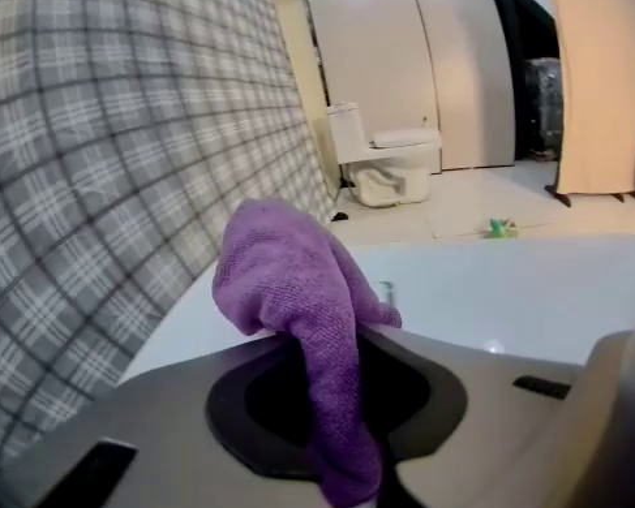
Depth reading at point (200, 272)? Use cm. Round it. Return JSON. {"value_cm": 31}
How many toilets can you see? There is one toilet.
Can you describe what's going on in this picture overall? A gripper close to the camera is holding a bunched-up fabric item above a smooth white surface. A plaid sheet hangs along the left side, and a white toilet stands on a pale floor in the background. Light panels and a peach-coloured partition are behind it.
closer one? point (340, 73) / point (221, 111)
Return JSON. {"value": "point (221, 111)"}
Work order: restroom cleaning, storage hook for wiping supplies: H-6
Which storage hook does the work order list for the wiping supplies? The work order lists storage hook H-6.
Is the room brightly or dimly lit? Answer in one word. Brightly
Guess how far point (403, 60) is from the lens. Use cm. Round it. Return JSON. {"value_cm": 102}
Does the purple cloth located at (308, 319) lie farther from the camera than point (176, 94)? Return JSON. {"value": false}
